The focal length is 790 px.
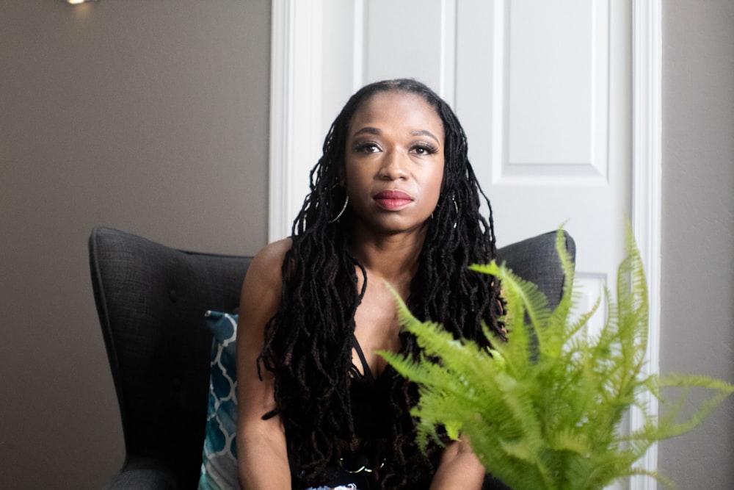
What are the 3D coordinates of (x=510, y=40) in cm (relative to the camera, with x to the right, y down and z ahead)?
(39, -56, 218)

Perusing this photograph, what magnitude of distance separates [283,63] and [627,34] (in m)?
0.97

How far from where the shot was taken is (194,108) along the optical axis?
2469 mm

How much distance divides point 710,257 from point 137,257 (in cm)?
133

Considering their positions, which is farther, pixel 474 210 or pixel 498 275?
pixel 474 210

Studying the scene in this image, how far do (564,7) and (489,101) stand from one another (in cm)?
31

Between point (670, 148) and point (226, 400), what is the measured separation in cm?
124

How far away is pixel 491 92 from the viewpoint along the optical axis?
2203 millimetres

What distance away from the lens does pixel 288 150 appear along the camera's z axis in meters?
2.34

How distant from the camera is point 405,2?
234 cm

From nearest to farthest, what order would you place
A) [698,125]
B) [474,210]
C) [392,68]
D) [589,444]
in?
[589,444], [474,210], [698,125], [392,68]

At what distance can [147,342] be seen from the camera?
1499 mm

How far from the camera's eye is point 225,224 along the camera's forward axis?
243 centimetres

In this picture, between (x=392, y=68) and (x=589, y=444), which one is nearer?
(x=589, y=444)

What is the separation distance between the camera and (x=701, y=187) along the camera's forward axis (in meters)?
1.93

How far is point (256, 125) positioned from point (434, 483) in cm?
139

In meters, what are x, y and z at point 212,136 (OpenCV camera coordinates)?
(-0.48, -0.33, 2.45)

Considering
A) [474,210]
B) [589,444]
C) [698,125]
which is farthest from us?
[698,125]

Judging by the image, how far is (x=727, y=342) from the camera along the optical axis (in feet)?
6.24

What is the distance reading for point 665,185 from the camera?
198cm

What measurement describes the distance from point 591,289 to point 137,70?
5.09 ft

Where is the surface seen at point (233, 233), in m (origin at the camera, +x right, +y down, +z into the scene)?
(-0.41, -0.03, 2.42)

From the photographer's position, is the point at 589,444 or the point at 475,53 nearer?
the point at 589,444
